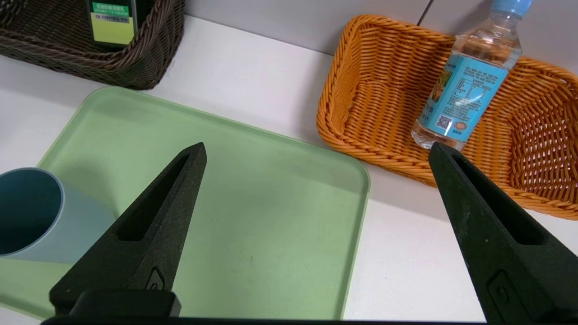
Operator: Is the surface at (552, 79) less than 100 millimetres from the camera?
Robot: no
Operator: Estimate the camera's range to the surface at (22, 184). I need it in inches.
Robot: About 9.9 inches from the camera.
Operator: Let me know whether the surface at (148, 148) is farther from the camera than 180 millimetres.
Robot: yes
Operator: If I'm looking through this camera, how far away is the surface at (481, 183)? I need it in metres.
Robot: It's about 0.094 metres away.
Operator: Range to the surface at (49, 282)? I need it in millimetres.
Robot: Depth: 302 millimetres.
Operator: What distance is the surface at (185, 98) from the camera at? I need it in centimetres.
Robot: 40.4 centimetres, roughly.
